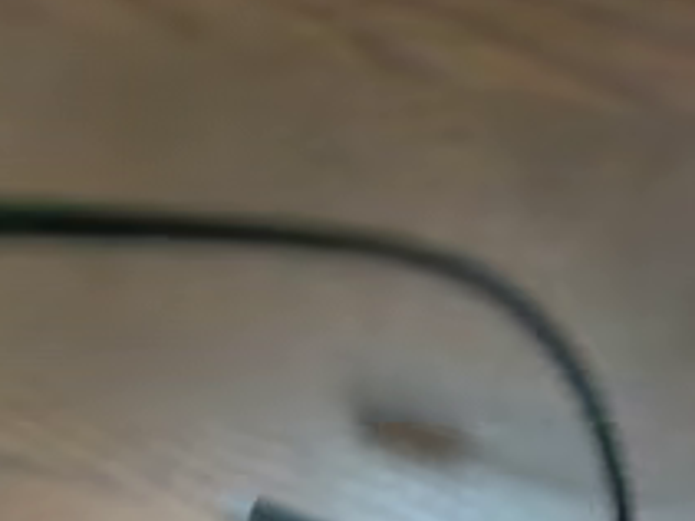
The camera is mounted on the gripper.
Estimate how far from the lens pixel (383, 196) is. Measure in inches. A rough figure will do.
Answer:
15 in
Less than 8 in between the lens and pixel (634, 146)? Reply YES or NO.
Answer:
NO
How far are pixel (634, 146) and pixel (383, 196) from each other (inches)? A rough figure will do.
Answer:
3 in
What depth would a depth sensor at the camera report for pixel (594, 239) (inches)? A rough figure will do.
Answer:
14 in
